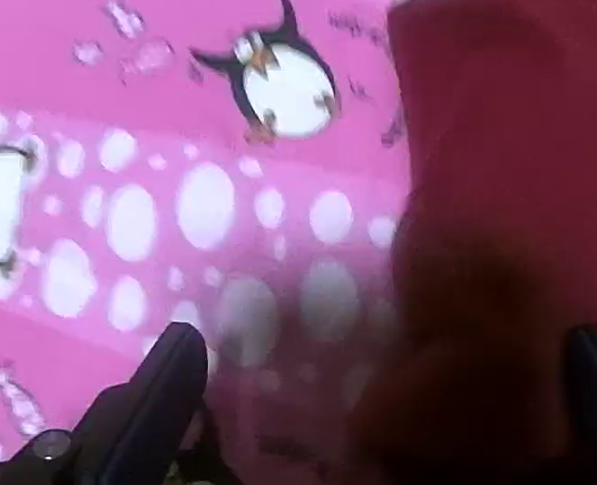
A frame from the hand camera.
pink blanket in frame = yes
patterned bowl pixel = not found
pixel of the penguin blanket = (180,154)
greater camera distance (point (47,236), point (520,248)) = point (47,236)
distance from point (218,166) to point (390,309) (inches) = 3
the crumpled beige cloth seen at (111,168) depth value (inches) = not in the image
